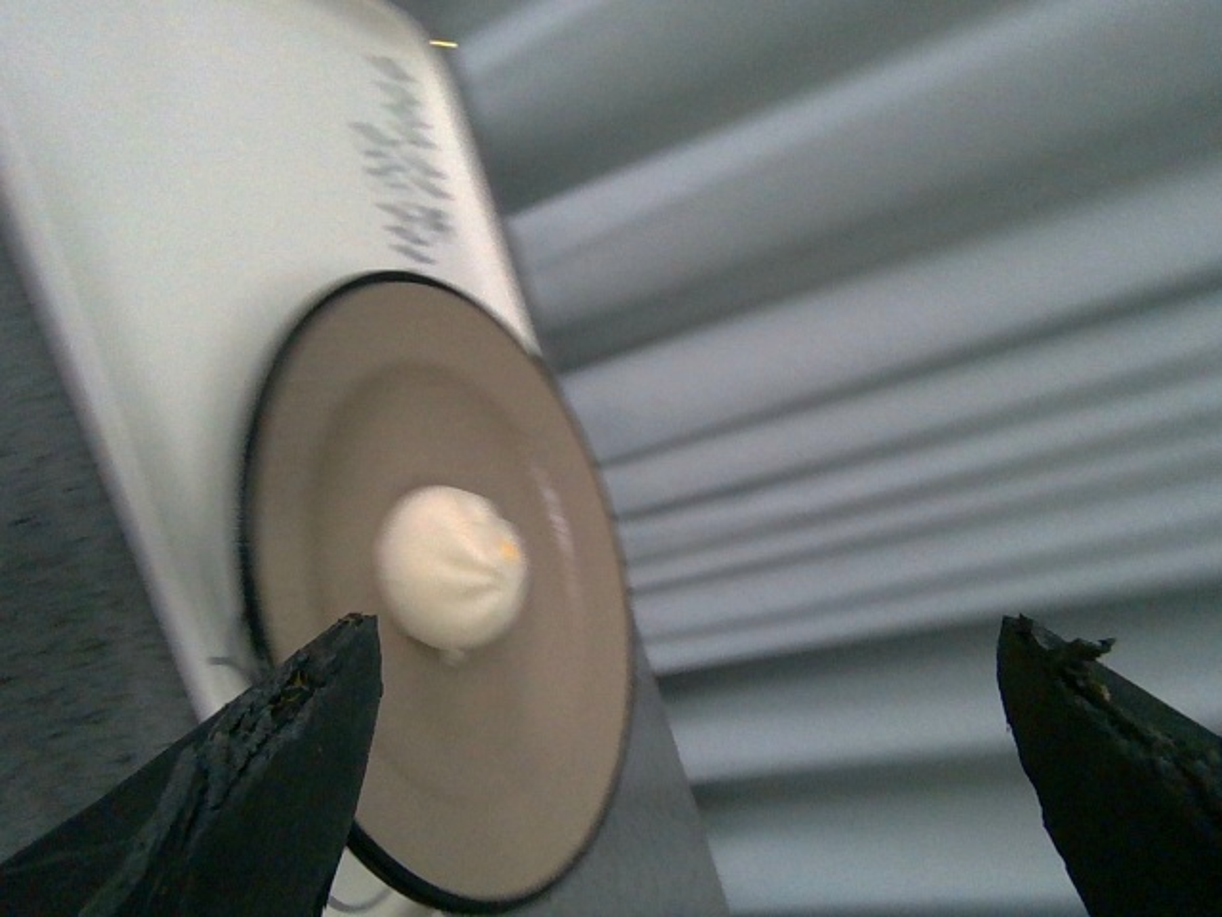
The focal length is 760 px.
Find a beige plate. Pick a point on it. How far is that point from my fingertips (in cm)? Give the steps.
Where the fingertips would meet: at (671, 638), depth ≈ 10.0 cm
Beige plate: at (401, 390), depth ≈ 27.3 cm
Ahead = object depth - fingertip depth = 27.3 - 10.0 = 17.3 cm
Right of the fingertips ≈ -8.3 cm
Down from the fingertips ≈ -5.0 cm
Total distance = sqrt(ahead^2 + right^2 + down^2) = sqrt(17.3^2 + (-8.3)^2 + (-5.0)^2) = 19.8 cm
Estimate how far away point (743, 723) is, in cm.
51.4
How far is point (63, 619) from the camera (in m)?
0.184
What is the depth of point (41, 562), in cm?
18.3
